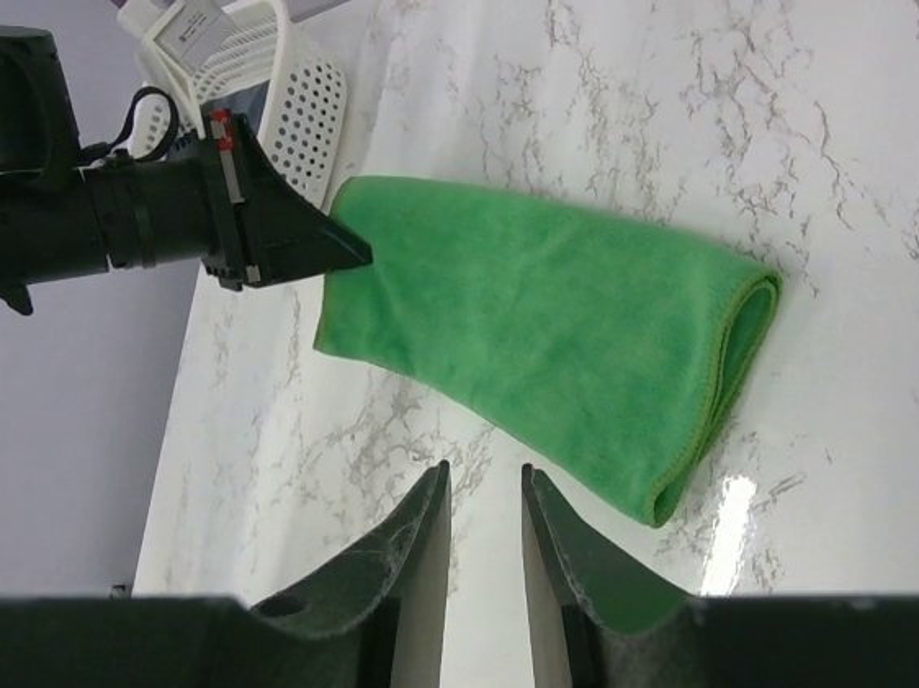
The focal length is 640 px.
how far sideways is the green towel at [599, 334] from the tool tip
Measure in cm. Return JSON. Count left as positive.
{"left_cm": -6.3}

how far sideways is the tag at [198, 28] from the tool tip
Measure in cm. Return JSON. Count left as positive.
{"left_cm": 15.8}

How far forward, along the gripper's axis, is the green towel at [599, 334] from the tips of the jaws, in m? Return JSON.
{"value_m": 0.175}

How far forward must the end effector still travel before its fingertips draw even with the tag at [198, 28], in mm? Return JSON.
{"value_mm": 300}

